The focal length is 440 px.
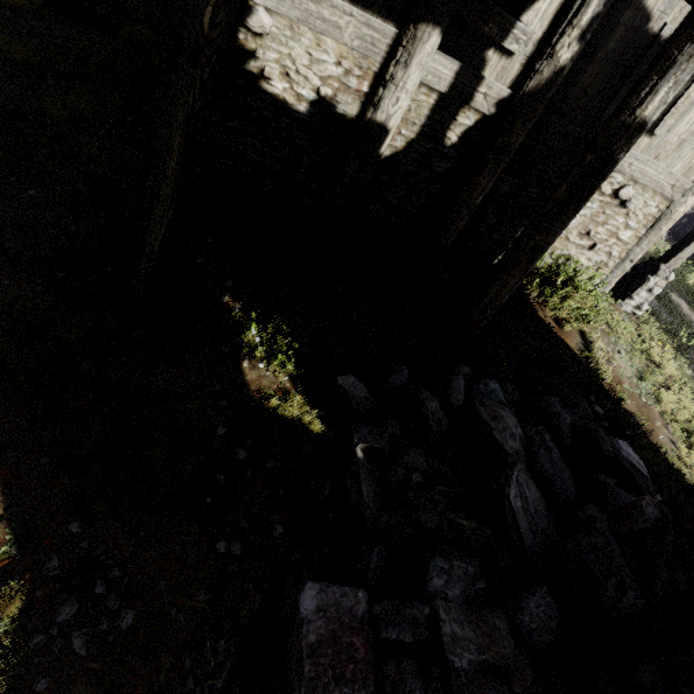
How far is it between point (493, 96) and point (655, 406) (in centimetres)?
647

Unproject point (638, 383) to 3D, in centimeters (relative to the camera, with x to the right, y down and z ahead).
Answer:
(567, 67, 869)

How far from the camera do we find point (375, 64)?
18.6 ft

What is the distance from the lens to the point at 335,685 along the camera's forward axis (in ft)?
9.43

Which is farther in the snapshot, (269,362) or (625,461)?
(625,461)

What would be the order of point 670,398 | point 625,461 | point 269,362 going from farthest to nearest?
1. point 670,398
2. point 625,461
3. point 269,362

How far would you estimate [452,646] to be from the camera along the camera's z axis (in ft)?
11.4

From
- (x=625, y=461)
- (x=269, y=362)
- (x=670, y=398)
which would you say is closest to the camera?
(x=269, y=362)

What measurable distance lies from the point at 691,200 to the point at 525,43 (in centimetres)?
550

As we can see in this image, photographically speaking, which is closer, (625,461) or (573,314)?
(625,461)

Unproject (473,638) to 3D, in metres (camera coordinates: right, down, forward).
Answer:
(0.99, 2.28, 3.60)

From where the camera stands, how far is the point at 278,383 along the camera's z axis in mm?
5235

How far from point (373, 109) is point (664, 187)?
21.0ft

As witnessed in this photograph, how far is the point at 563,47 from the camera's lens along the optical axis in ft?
19.2

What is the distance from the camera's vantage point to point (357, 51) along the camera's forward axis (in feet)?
18.1

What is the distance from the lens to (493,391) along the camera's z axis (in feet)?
21.0

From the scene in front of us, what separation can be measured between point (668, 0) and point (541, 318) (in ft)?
16.6

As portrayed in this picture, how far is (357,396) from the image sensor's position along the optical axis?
208 inches

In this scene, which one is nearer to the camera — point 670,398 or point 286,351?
point 286,351

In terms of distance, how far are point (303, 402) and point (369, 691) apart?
112 inches

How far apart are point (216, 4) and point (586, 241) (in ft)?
28.0

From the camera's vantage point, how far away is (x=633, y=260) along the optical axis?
385 inches

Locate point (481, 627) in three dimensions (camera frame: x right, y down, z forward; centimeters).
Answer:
(108, 226, 371)
